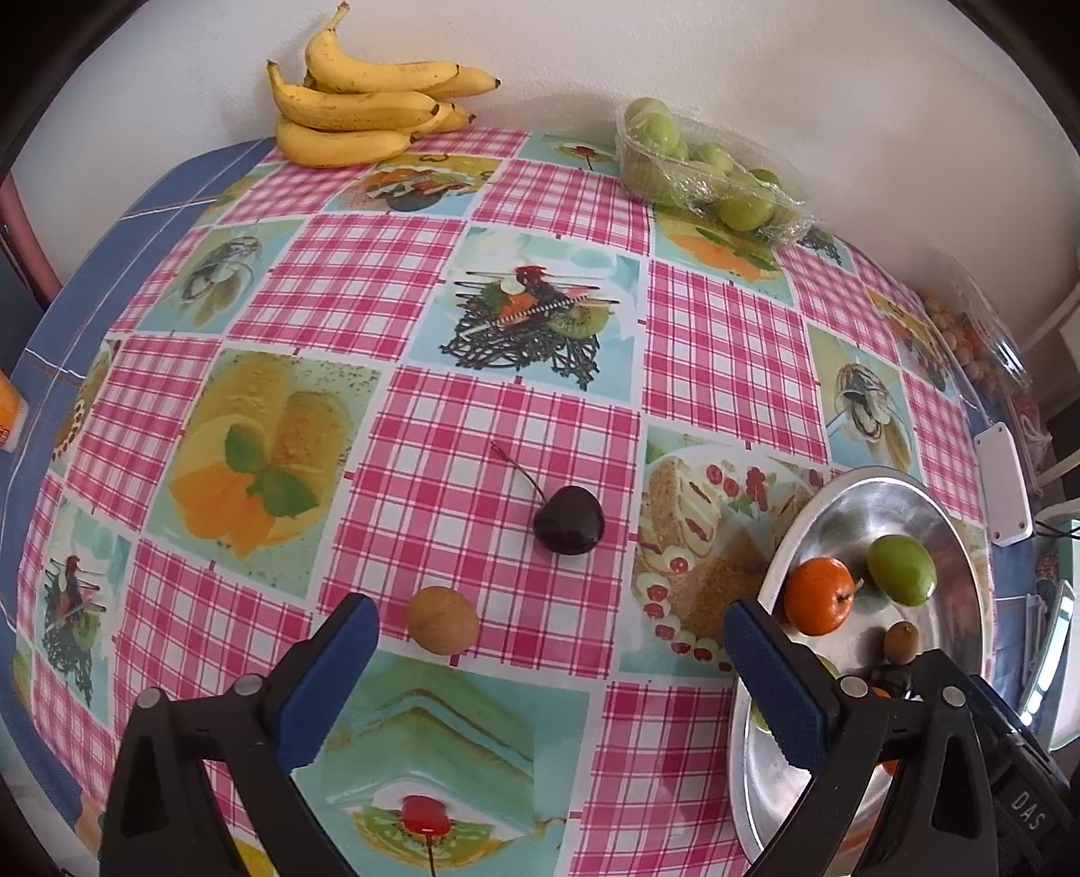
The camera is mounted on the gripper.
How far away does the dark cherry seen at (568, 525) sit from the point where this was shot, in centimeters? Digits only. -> 15.6
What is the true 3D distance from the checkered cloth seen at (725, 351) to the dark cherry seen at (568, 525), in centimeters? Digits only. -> 15.2
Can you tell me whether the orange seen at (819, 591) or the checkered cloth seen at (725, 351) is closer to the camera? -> orange
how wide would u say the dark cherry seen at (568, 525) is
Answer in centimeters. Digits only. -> 2.7
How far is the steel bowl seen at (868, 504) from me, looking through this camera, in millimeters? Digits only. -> 180
